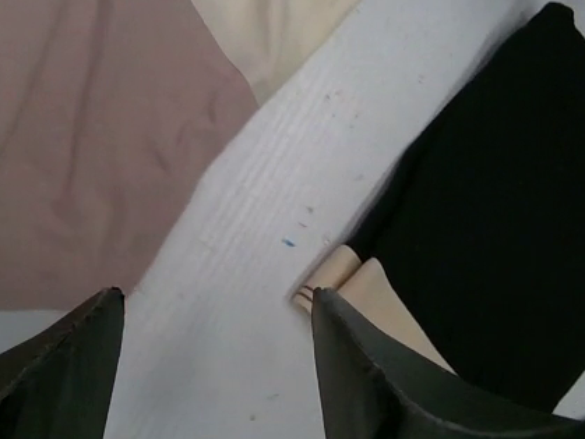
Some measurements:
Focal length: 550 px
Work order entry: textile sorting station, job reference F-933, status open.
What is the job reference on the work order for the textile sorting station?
The job reference is F-933.
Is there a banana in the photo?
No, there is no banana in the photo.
distance camera point 66,0
(in millimetres) No need to be exact. Number only.
186
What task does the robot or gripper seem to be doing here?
It seems to be handling or folding pieces of fabric on a white surface.
Estimate depth: point 549,388. (in millimetres) No need to be exact. Number only.
316
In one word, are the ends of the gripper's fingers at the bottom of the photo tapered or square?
Tapered
